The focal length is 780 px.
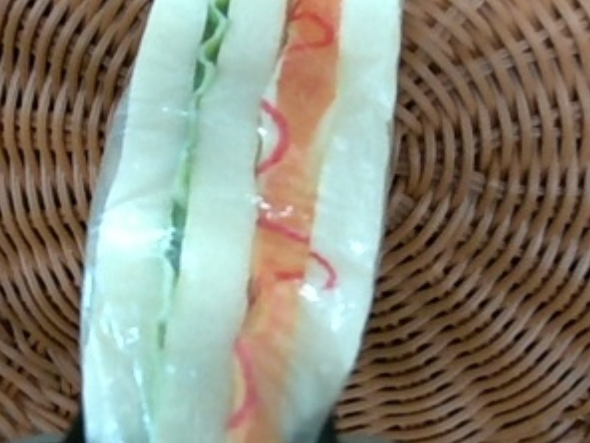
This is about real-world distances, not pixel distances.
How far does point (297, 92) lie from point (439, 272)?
9.1 cm

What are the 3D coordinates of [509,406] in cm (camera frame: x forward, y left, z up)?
(23.0, -6.2, -5.3)

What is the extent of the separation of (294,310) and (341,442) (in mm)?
22

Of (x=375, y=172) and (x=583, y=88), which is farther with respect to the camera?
(x=583, y=88)

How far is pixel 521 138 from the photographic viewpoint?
0.658 feet

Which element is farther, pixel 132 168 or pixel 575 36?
pixel 575 36

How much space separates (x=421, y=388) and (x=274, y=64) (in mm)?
122

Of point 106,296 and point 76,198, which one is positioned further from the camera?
point 76,198

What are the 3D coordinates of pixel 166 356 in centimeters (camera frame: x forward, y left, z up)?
(12.9, 2.1, -2.2)

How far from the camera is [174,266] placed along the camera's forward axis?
132mm

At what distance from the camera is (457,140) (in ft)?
0.674

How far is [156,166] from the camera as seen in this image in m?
0.139

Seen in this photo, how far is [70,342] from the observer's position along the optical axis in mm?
232

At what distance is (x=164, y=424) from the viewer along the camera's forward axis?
0.418ft

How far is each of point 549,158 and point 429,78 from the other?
3.7 cm

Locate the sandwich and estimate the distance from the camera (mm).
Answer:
[248,244], 134 mm

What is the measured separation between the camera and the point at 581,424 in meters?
0.229

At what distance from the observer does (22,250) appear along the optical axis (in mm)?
223
